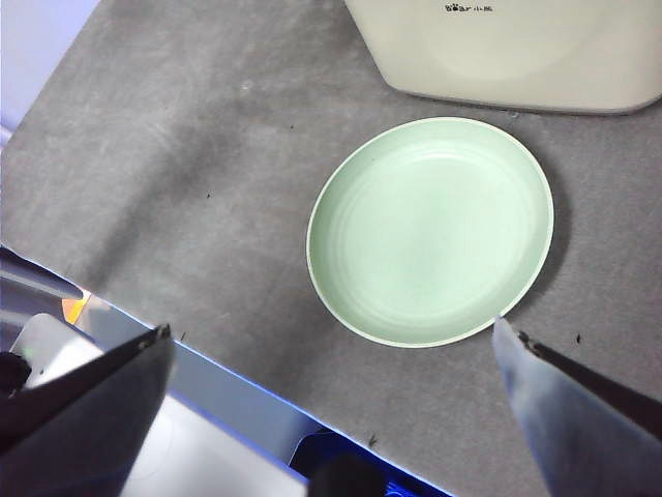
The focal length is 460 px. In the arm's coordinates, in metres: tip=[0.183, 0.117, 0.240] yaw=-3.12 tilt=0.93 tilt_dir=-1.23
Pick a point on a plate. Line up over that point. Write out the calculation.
Plate: pixel (429, 230)
Spot straight below the gripper: (465, 432)
Offset right in the picture ≈ -0.007 m
Offset up in the picture ≈ 0.153 m
Picture right, in the arm's axes = (cos(yaw), sin(yaw)) = (cos(-3.12), sin(-3.12)) = (-1.000, -0.022)
Picture up, in the arm's axes = (-sin(yaw), cos(yaw)) = (0.022, -1.000)
Move = offset right · picture right + offset up · picture up = -0.007 · (-1.000, -0.022) + 0.153 · (0.022, -1.000) = (0.010, -0.153) m
Target = tip + move = (0.183, 0.117) + (0.010, -0.153) = (0.193, -0.036) m
Distance to move = √(0.010² + (-0.153)²) = 0.153 m
Lined up before moving (within 0.02 m)? 0.153 ≥ 0.02, so no
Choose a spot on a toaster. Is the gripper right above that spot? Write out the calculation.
Toaster: pixel (517, 52)
Spot straight below the gripper: (465, 432)
Offset right in the picture ≈ 0.079 m
Offset up in the picture ≈ 0.231 m
Picture right, in the arm's axes = (cos(yaw), sin(yaw)) = (cos(-3.12), sin(-3.12)) = (-1.000, -0.022)
Picture up, in the arm's axes = (-sin(yaw), cos(yaw)) = (0.022, -1.000)
Move = offset right · picture right + offset up · picture up = 0.079 · (-1.000, -0.022) + 0.231 · (0.022, -1.000) = (-0.074, -0.233) m
Target = tip + move = (0.183, 0.117) + (-0.074, -0.233) = (0.109, -0.116) m
Distance to move = √((-0.074)² + (-0.233)²) = 0.244 m
Lined up (within 0.02 m)? 0.244 ≥ 0.02, so no
